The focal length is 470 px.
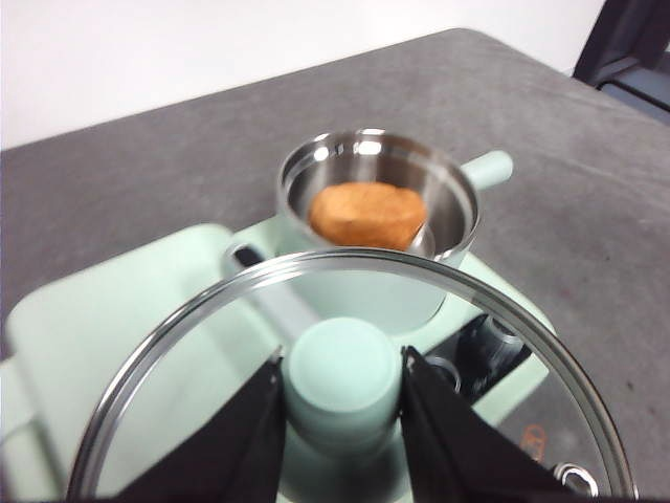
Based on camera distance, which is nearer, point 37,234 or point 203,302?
point 203,302

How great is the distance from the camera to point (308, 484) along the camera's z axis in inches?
4.51

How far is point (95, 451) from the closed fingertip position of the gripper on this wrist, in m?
0.083

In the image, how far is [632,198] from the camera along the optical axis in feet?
2.082

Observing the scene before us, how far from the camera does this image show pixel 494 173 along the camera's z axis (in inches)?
17.33

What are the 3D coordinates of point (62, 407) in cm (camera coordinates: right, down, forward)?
(-16.3, 9.0, 27.8)

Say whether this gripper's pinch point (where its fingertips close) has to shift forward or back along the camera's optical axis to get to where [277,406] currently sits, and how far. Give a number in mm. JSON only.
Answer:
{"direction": "back", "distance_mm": 26}

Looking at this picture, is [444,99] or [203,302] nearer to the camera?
[203,302]

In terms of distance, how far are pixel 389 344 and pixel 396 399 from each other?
1.5 cm

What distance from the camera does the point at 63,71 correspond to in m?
0.551

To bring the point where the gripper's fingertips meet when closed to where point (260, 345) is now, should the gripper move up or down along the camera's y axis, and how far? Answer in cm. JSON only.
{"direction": "down", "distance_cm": 3.3}

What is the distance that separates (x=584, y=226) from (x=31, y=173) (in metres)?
0.649

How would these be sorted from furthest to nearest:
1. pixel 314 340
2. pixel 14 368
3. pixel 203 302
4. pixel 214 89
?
pixel 214 89 → pixel 14 368 → pixel 203 302 → pixel 314 340

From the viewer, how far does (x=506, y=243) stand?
548 mm

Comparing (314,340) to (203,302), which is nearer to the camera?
(314,340)

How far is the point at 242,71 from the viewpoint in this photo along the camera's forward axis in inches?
28.00

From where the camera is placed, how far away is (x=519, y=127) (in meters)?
0.730

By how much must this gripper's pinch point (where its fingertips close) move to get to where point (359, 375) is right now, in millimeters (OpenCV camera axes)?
(3, -1, -15)

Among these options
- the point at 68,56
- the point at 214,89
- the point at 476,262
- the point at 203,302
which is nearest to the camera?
the point at 203,302

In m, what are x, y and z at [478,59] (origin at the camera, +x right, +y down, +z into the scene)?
(0.251, -0.356, 0.882)

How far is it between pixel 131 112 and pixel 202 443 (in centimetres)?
65.1

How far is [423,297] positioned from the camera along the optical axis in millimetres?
356

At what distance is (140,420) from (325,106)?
0.543 metres

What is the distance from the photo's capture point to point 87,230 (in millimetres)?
488

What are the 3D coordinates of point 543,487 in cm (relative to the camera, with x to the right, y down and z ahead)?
(2.8, 3.3, 6.7)

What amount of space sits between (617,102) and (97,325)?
871 mm

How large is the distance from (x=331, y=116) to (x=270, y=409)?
64.1 centimetres
